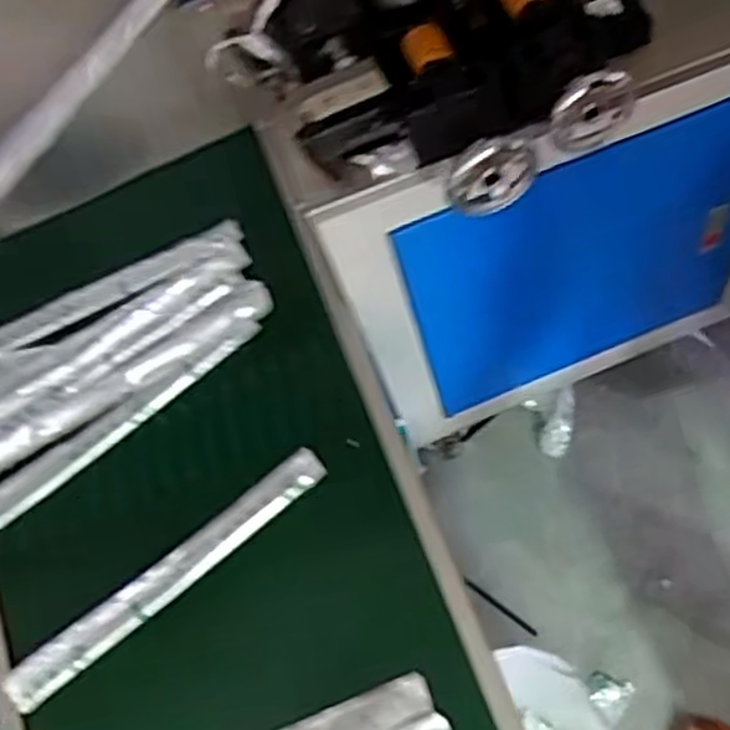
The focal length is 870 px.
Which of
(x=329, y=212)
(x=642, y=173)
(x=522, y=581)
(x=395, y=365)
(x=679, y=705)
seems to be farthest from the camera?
(x=522, y=581)

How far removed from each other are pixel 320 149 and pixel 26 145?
25.3 cm

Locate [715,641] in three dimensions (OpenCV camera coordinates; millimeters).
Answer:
(431, 339, 988)

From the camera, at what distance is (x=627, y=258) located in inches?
33.54

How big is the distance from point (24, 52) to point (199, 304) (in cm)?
21.6

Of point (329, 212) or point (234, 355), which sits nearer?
point (329, 212)

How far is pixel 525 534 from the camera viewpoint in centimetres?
108.7

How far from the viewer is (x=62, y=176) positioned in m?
0.834

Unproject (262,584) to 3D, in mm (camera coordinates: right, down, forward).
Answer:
(-75, 166, 660)

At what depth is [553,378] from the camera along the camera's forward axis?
1.039m

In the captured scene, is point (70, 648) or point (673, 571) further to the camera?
point (673, 571)

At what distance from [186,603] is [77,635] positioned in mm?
84

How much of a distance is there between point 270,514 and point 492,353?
35.0cm

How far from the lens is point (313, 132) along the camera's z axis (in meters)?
0.600

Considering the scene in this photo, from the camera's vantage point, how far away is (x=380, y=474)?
679 millimetres

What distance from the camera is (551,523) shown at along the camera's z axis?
3.574 feet

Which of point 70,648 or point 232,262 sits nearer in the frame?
point 70,648

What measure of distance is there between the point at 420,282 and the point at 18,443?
0.355m

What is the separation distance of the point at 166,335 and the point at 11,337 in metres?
0.137

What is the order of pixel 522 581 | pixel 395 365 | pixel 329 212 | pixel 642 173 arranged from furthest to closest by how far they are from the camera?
pixel 522 581 > pixel 395 365 > pixel 642 173 > pixel 329 212

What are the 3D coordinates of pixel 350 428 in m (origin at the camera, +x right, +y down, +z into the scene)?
(-0.009, 0.052, 0.695)

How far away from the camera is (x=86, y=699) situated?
65.7cm

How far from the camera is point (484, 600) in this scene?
104.9 centimetres
